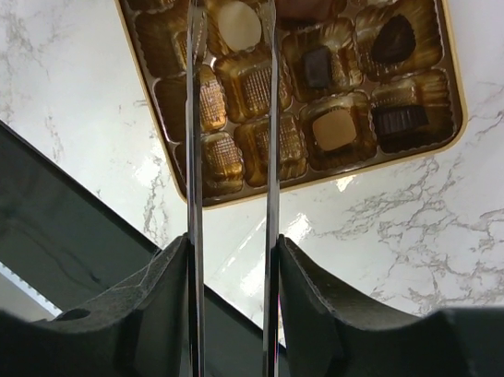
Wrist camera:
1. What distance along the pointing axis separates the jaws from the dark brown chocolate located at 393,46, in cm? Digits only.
13.3
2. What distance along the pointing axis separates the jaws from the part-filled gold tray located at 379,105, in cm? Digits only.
12.2
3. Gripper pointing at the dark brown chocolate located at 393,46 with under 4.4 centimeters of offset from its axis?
No
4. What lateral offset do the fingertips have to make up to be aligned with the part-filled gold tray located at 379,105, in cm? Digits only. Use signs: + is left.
-9.9
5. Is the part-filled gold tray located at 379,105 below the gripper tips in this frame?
No
